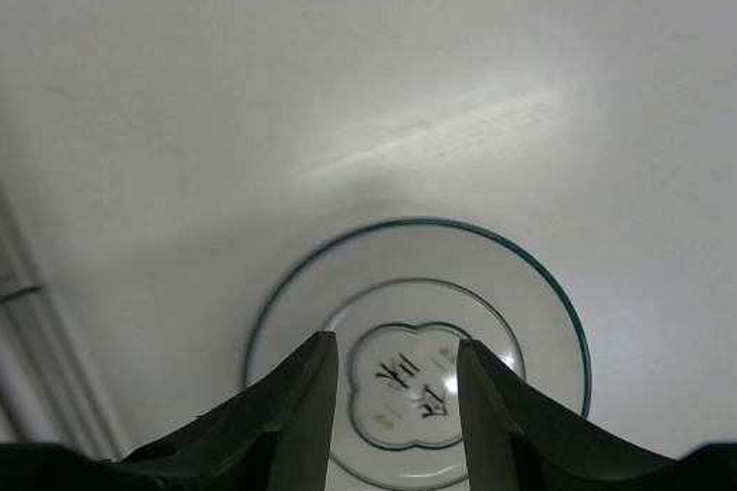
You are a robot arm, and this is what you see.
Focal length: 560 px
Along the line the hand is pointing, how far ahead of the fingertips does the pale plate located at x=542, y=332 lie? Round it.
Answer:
Around 11 centimetres to go.
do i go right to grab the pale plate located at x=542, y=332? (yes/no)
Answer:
Yes.
